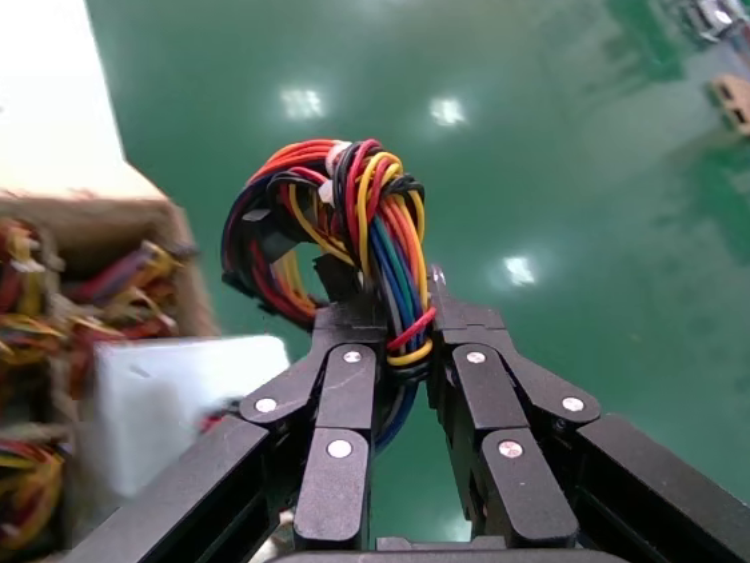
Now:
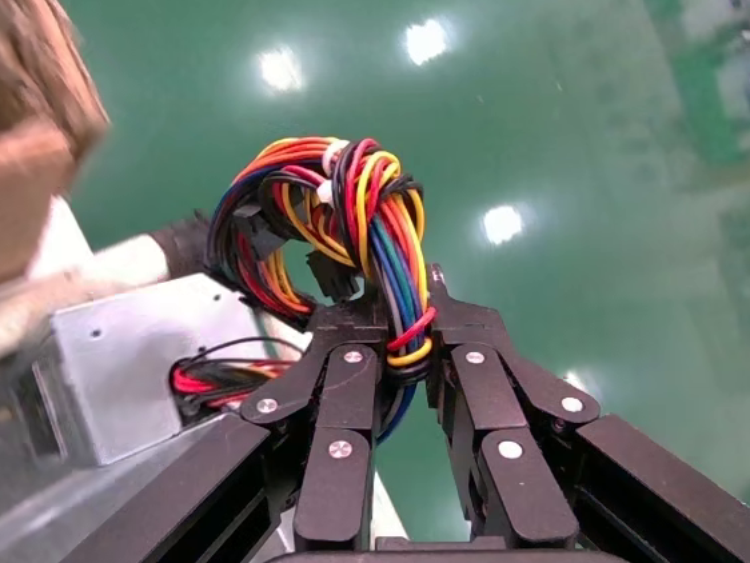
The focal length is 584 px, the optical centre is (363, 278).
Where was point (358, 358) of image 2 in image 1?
on the gripper
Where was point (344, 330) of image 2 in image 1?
on the gripper
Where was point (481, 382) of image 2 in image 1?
on the gripper
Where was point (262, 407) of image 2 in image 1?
on the gripper
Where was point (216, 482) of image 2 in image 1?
on the gripper
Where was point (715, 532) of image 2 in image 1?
on the gripper
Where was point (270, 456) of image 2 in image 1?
on the gripper
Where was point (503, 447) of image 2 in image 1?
on the gripper
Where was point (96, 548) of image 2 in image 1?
on the gripper
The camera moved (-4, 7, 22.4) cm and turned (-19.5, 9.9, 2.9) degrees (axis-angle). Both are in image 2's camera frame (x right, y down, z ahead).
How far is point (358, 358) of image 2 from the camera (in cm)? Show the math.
Match in image 1: it moves with the camera, so can't triangulate
Depth by eye ≈ 11.6 cm
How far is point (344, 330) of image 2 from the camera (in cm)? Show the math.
Match in image 1: it moves with the camera, so can't triangulate
Depth by eye ≈ 12.9 cm
